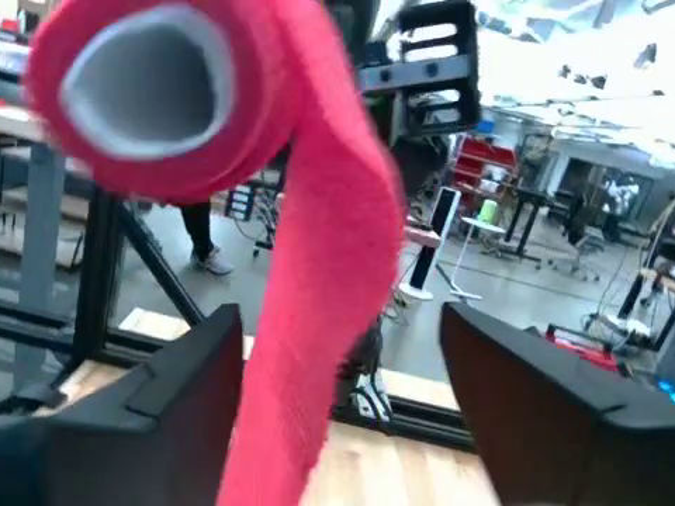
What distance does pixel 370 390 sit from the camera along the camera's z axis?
2.201 feet

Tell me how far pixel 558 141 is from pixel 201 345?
513.3cm

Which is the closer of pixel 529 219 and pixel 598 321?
pixel 598 321

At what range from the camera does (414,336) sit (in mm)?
2959

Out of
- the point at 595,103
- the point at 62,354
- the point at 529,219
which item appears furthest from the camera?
the point at 529,219

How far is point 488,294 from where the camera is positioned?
407.6 centimetres

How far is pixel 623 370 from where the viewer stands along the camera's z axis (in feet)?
8.20

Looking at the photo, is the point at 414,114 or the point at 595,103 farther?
the point at 595,103

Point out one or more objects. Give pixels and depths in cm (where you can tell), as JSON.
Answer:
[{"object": "hanging strip", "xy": [312, 350], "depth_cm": 10.1}, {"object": "roll", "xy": [151, 97]}]

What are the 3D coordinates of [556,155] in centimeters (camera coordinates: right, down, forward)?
(213.1, -96.2, 462.7)

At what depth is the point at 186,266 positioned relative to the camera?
2.94 m

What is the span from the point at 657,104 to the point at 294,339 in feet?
16.56

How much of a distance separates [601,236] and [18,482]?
17.325 feet

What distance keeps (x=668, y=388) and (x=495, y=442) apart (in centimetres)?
361.7

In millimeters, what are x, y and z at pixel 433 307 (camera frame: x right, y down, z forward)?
(728, 415, 3562)

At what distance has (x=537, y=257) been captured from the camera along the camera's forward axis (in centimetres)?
488.9

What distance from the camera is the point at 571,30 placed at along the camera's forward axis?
4.30 metres

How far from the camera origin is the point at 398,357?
260.5 cm
